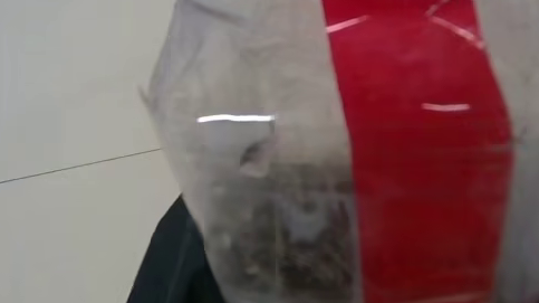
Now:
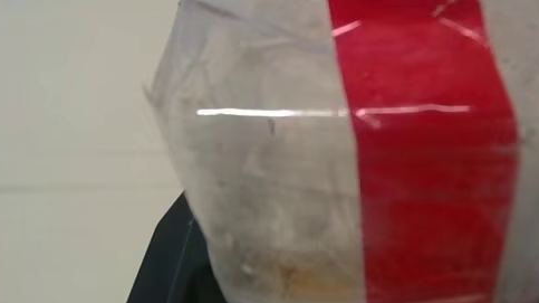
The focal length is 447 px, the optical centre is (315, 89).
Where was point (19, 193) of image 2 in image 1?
out of view
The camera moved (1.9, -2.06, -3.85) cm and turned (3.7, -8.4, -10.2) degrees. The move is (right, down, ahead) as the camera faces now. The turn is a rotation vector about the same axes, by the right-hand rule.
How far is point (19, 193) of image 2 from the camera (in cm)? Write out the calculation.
Match in image 1: out of view, so can't triangulate
Depth by eye: about 23.8 cm
